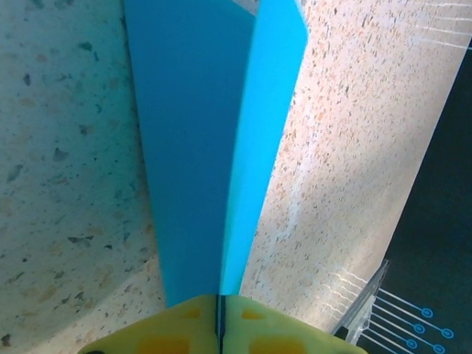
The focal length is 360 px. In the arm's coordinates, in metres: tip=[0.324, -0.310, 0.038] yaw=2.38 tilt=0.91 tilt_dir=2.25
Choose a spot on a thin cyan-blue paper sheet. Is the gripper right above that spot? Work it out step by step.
Thin cyan-blue paper sheet: pixel (214, 67)
Where the gripper would land: (167, 276)
Error right in the picture: about 0.013 m
Error up in the picture: about 0.058 m
Picture right, in the arm's axes = (cos(yaw), sin(yaw)) = (cos(2.38), sin(2.38)) = (-0.724, 0.690)
Picture up, in the arm's axes = (-sin(yaw), cos(yaw)) = (-0.690, -0.724)
Move = error right * picture right + error up * picture up = 0.013 * (-0.724, 0.690) + 0.058 * (-0.690, -0.724) = (-0.049, -0.033) m
Goal = tip + move = (0.324, -0.310) + (-0.049, -0.033) = (0.275, -0.343) m
Distance to move = sqrt((-0.049)^2 + (-0.033)^2) = 0.059 m
Lined up (within 0.02 m)? 0.059 >= 0.02, so no
